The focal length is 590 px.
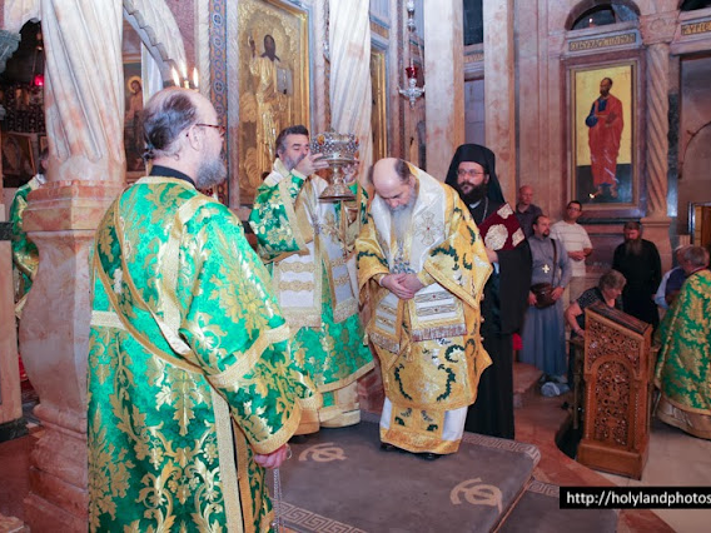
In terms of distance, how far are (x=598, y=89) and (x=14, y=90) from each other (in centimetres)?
1012

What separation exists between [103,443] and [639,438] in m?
4.00

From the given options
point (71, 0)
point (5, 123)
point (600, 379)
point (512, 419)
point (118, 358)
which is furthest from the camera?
point (5, 123)

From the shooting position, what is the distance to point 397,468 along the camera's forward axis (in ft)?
10.1

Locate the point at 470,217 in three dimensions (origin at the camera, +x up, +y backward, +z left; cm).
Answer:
(28, -329, -65)

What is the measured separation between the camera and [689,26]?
10.4 metres

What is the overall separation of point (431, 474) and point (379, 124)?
6963 mm

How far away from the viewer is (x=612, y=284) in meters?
4.93

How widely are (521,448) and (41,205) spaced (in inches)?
107

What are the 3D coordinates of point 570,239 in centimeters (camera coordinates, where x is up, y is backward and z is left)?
(39, -836, -307)

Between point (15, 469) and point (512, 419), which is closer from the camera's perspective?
point (15, 469)

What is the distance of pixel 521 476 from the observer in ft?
9.78

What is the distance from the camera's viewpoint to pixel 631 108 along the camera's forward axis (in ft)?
35.9

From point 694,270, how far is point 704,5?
9686 mm

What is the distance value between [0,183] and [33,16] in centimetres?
151

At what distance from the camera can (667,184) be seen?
1078cm

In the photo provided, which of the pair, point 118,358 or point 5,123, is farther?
point 5,123

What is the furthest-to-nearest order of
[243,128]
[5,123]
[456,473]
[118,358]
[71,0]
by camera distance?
[5,123]
[243,128]
[456,473]
[71,0]
[118,358]

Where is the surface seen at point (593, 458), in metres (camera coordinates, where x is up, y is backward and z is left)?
(-1.49, -4.53, -1.85)

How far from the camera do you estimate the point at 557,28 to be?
1119 cm

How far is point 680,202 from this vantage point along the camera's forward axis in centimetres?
1304

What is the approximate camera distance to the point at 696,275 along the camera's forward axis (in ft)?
17.0
